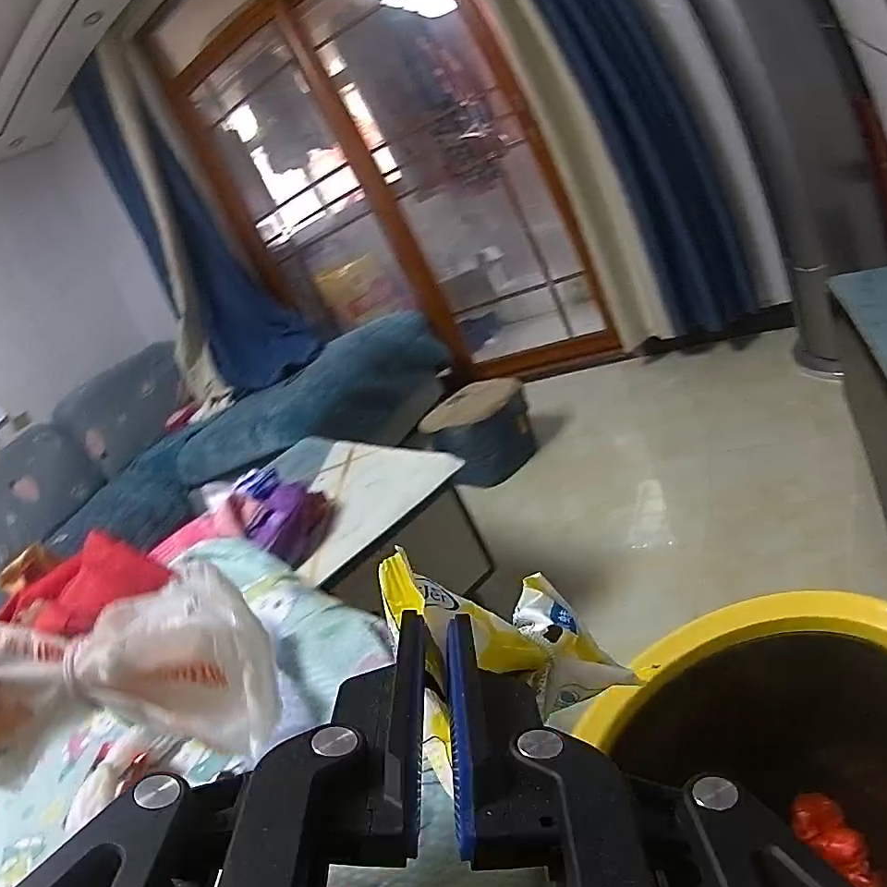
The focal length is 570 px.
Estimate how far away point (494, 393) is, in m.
1.74
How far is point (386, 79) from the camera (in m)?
2.00
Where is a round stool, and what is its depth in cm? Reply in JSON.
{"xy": [481, 430], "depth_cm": 165.1}
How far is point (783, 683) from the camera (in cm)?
32.7
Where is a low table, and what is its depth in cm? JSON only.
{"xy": [384, 494], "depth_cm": 99.9}
